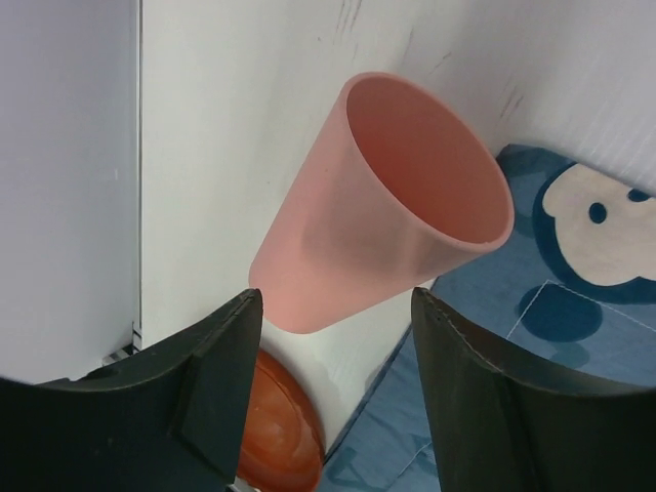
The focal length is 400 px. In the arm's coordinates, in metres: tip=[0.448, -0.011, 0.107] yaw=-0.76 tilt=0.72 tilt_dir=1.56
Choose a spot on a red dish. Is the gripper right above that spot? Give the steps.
Red dish: pixel (278, 436)
Spot straight below the gripper: (420, 232)
Gap right in the picture ≈ -0.125 m
Gap up in the picture ≈ -0.224 m
Picture right, in the arm's axes = (cos(yaw), sin(yaw)) = (cos(-0.76), sin(-0.76)) = (0.725, -0.689)
Picture up, in the arm's axes = (-sin(yaw), cos(yaw)) = (0.689, 0.725)
Move = gap right * picture right + gap up * picture up = -0.125 * (0.725, -0.689) + (-0.224) * (0.689, 0.725) = (-0.245, -0.076) m
New position = tip + move = (0.448, -0.011) + (-0.245, -0.076) = (0.203, -0.087) m
Distance to move = sqrt((-0.245)^2 + (-0.076)^2) = 0.257 m
Lined up (within 0.02 m)? 0.257 >= 0.02, so no
